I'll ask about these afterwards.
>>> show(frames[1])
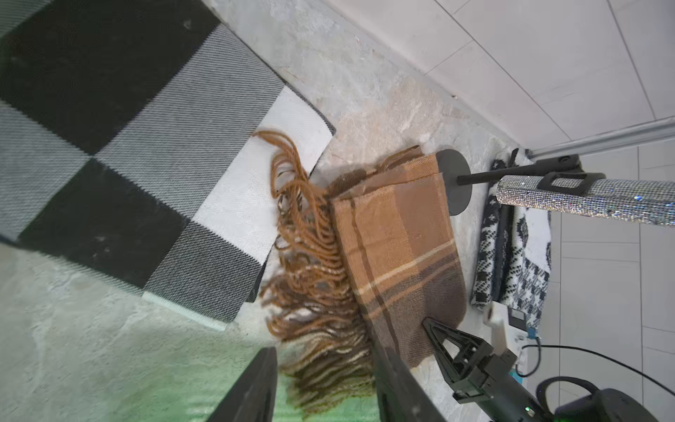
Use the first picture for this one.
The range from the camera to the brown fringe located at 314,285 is 27.3 centimeters.
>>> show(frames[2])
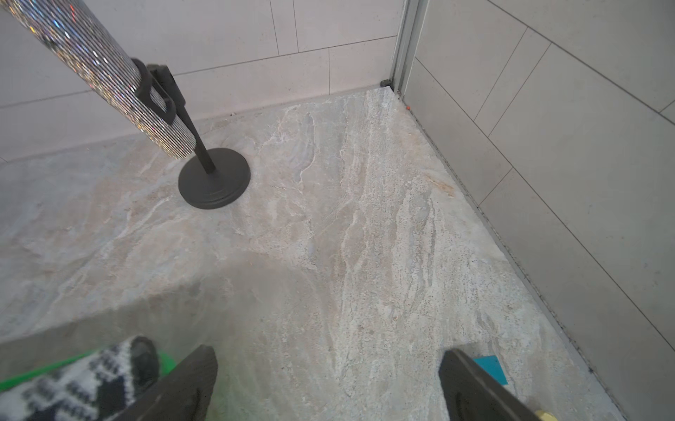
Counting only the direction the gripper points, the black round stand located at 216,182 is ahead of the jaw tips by 29.7 centimeters.
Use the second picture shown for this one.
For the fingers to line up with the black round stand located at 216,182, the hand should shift 18.7 centimeters to the left.
